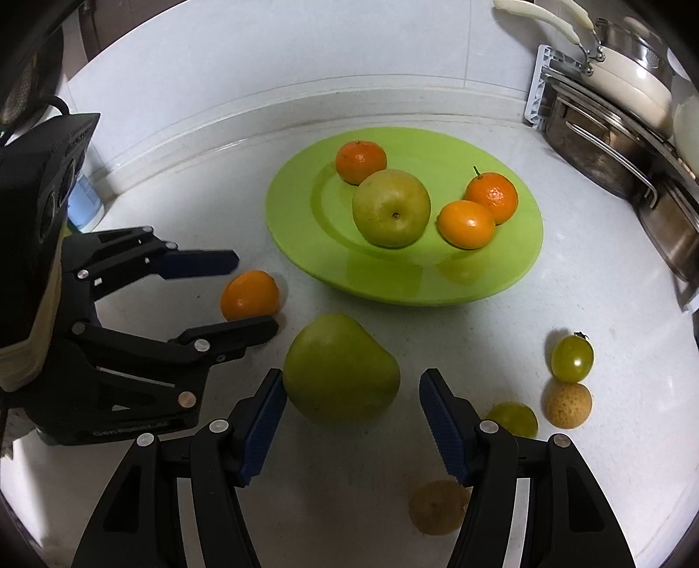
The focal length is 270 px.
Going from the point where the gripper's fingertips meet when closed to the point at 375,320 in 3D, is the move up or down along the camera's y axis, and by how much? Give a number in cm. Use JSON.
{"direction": "up", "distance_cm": 2.4}

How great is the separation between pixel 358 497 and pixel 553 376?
0.426 feet

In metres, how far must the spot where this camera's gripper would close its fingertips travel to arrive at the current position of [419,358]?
0.04

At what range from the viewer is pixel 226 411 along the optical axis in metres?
0.13

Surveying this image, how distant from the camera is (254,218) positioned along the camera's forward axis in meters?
0.21

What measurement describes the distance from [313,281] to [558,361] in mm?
158

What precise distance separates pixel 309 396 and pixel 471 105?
1.480ft

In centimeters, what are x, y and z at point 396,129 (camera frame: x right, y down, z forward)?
(4.6, -18.3, 24.5)

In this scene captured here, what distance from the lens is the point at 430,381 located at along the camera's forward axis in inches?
4.00

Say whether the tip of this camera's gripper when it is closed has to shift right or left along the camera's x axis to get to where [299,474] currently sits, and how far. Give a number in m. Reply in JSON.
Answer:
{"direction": "left", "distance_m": 0.028}

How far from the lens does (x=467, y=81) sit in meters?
0.28

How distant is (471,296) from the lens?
0.444ft

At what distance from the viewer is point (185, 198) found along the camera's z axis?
0.797 ft

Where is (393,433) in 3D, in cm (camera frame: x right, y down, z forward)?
(1.9, 6.5, 12.0)

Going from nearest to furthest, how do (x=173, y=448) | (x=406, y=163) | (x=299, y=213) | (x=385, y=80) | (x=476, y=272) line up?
1. (x=173, y=448)
2. (x=476, y=272)
3. (x=299, y=213)
4. (x=406, y=163)
5. (x=385, y=80)

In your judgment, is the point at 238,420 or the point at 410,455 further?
the point at 410,455

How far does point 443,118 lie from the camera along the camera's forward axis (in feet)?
1.03

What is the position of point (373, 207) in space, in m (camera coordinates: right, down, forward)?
(0.011, -0.052, 0.145)

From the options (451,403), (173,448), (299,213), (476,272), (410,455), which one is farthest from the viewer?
(299,213)

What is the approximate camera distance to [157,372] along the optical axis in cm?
8.5

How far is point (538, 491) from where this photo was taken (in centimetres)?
5.1

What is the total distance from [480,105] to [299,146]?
298 mm

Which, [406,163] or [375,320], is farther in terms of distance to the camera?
[406,163]

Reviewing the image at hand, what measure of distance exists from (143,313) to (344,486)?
189 mm

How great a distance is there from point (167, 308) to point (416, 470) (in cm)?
19.5

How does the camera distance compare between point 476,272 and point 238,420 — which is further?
point 476,272

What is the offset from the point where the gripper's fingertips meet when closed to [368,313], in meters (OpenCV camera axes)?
(0.007, -0.029, 0.027)
